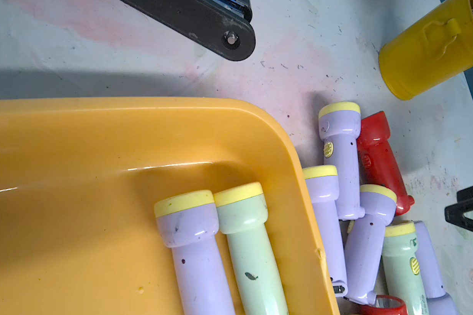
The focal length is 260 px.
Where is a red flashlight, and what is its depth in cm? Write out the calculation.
Location: (375, 151)
Edge pixels: (366, 118), (399, 215)
Size in the image = √((399 - 366)² + (215 - 118)²) = 102 px
Actual size ≈ 11.8 cm
Distance = focal length × actual size / size in the image = 260 × 11.8 / 102 = 30.1 cm
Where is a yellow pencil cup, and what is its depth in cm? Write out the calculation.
Location: (441, 45)
Edge pixels: (426, 15), (456, 74)
Size in the image = √((456 - 426)² + (74 - 15)²) = 66 px
Actual size ≈ 8.4 cm
Distance = focal length × actual size / size in the image = 260 × 8.4 / 66 = 33.1 cm
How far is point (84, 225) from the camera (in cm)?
18.9
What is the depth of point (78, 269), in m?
0.182
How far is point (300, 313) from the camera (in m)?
0.218
